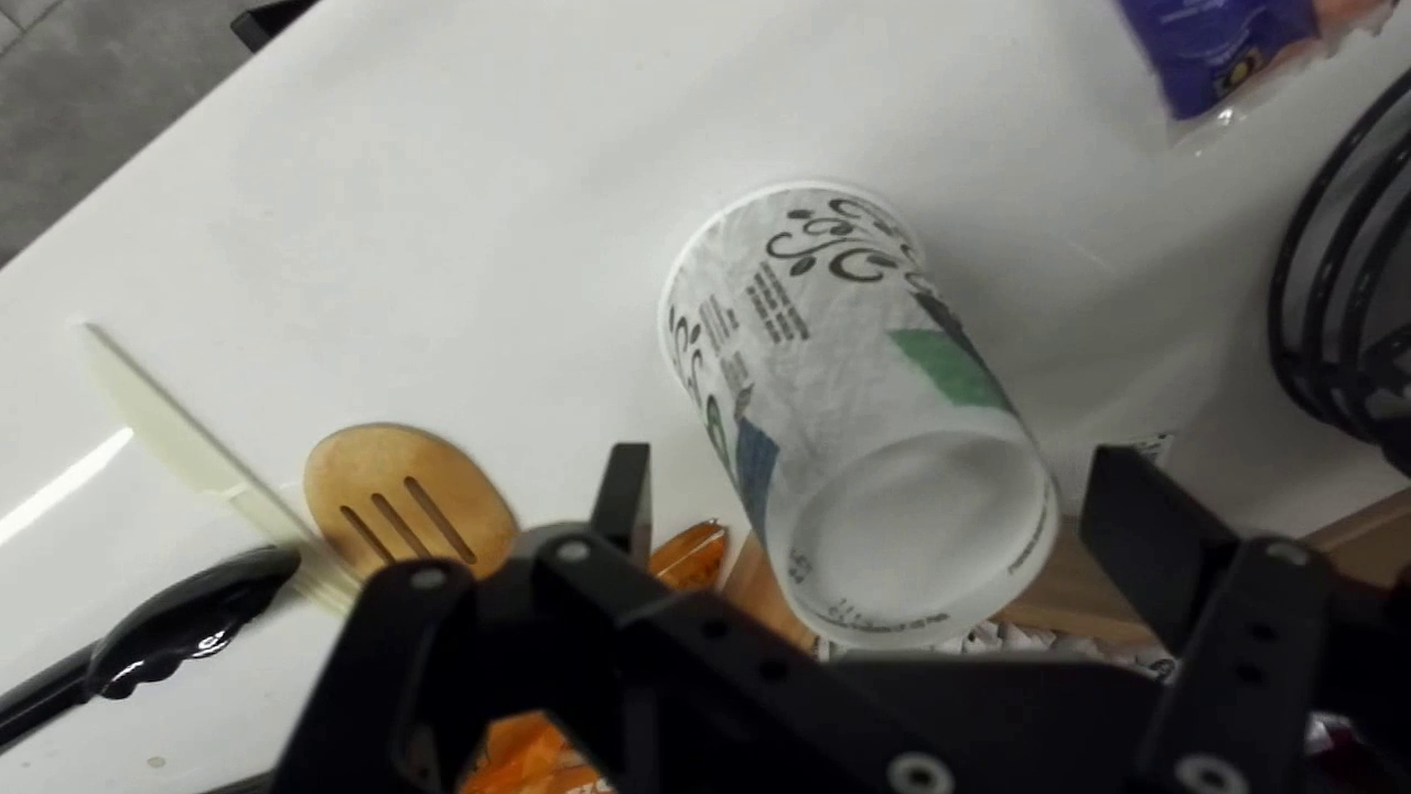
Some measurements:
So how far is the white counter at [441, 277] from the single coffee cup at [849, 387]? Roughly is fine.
13 cm or so.
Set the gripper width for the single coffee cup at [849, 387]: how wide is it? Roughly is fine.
My estimate is 6 cm.
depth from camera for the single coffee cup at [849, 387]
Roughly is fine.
Approximately 17 cm.
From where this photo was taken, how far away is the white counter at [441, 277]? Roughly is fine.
The depth is 24 cm.
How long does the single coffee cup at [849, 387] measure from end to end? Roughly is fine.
Roughly 13 cm.
